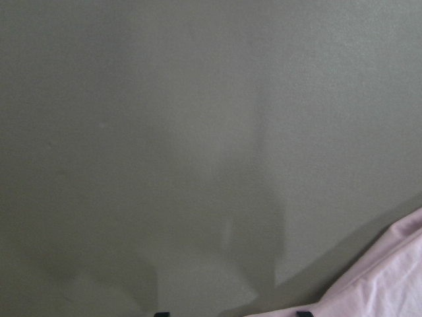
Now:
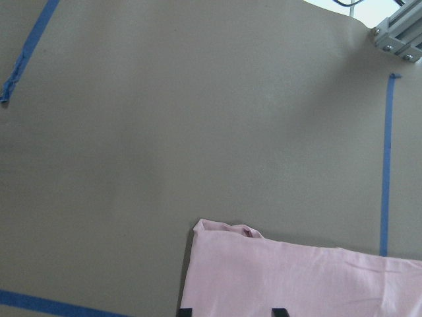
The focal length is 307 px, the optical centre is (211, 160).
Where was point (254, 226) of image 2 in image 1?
out of view
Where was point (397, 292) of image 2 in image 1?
out of view
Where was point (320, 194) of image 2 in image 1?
out of view
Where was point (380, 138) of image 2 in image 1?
out of view
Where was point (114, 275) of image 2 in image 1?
out of view
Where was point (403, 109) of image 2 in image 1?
out of view
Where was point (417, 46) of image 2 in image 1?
out of view
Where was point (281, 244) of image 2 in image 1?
out of view
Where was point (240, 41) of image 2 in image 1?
out of view
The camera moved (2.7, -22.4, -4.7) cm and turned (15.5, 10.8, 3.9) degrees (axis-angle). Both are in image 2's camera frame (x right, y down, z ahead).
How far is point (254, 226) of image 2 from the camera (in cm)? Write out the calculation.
In image 1: out of view, so can't triangulate
Estimated depth ≈ 29.6 cm
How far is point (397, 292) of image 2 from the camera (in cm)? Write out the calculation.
In image 1: out of view, so can't triangulate
Estimated depth ≈ 31.8 cm
